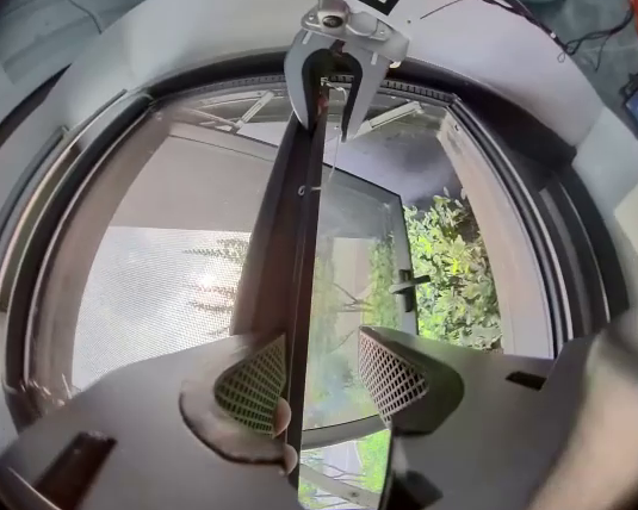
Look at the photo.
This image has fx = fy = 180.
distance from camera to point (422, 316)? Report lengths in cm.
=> Depth: 55.6 cm.
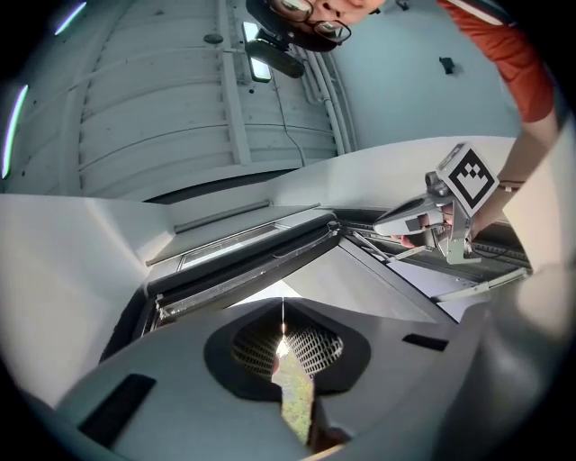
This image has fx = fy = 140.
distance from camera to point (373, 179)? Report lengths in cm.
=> Depth: 42.8 cm.
